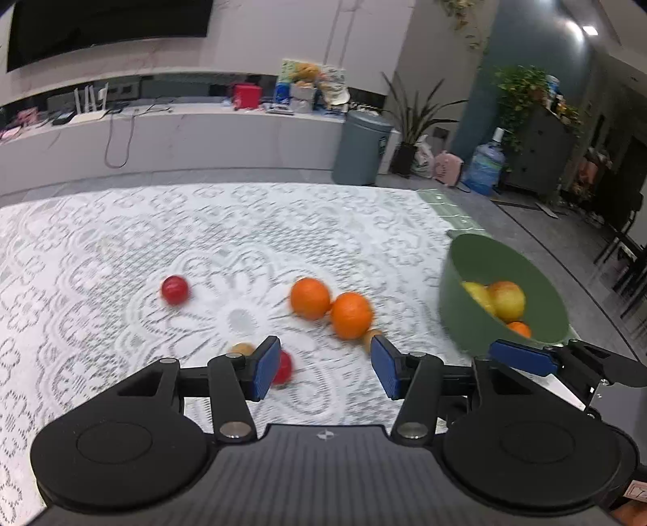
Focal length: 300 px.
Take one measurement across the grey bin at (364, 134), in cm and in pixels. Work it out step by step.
True size ≈ 23.4 cm
Edge pixels: (339, 144), (382, 156)
Size in pixels = √((382 − 339)² + (156 − 144)²) = 45 px
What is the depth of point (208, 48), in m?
1.199
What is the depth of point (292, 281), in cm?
35.9
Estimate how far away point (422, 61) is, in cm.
164.3
